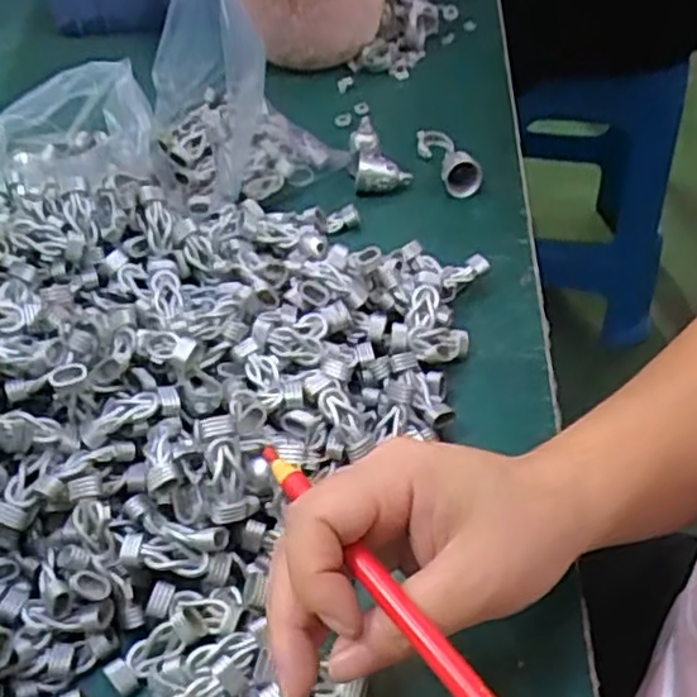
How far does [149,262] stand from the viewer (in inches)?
17.39

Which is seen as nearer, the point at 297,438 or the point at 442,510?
the point at 442,510

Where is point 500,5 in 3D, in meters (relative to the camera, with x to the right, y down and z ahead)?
(0.131, -0.289, 0.717)

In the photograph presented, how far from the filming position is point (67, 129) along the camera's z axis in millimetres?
555

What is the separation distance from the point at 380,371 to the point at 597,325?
100.1 cm

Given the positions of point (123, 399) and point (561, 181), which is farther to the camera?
point (561, 181)

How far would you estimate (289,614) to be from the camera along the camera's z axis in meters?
0.25

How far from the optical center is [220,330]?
39.2 centimetres

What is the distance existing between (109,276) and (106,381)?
9.1cm

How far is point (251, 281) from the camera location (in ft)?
1.35

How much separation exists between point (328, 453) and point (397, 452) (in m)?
0.12

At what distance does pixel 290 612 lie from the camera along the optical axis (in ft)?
0.82

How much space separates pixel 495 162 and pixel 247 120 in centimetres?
16.8

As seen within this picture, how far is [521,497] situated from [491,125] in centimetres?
39.7

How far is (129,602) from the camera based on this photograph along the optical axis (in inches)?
12.80

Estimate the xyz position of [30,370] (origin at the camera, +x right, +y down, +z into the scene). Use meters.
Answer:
(-0.145, 0.011, 0.366)

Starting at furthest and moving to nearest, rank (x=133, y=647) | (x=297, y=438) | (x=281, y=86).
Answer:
(x=281, y=86), (x=297, y=438), (x=133, y=647)

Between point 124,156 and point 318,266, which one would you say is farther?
point 124,156

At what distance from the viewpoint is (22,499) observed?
0.34 metres

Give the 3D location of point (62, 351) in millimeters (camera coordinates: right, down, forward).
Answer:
(-130, 3, 365)

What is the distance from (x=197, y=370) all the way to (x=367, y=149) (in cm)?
22.9

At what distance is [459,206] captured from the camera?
535mm

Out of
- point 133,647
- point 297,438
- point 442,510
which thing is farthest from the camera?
point 297,438
